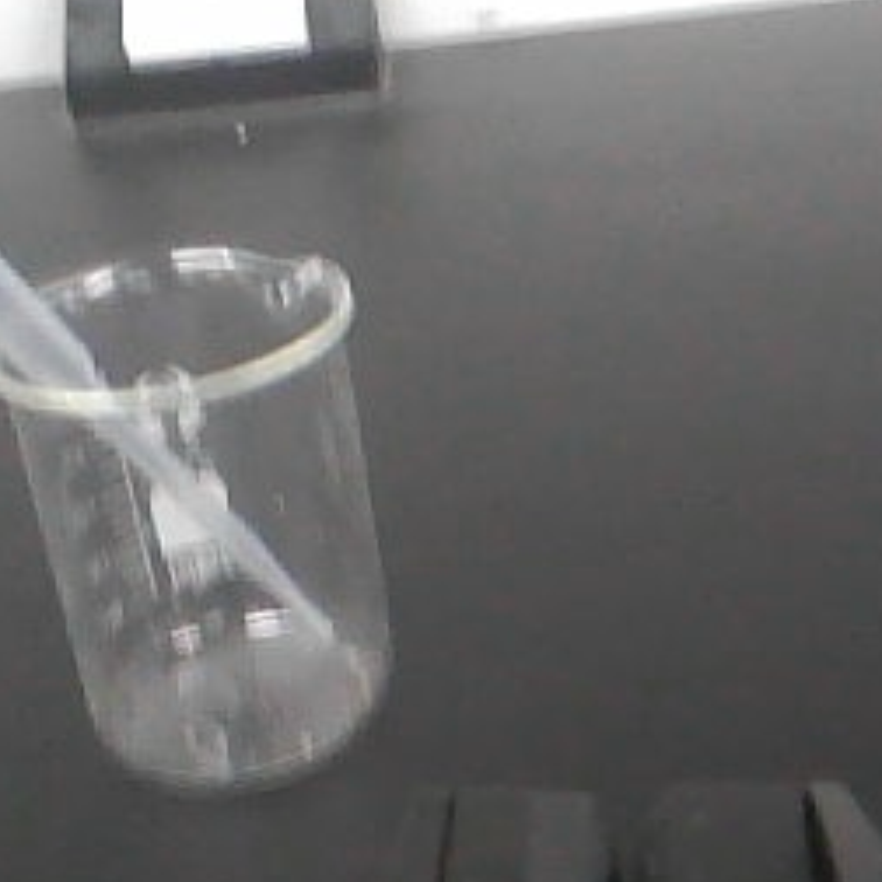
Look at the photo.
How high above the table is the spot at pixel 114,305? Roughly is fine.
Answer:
8 cm
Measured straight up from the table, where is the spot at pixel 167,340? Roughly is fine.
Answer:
7 cm
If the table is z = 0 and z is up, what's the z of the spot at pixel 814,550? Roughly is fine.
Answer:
0 cm
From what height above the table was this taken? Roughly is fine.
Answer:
23 cm
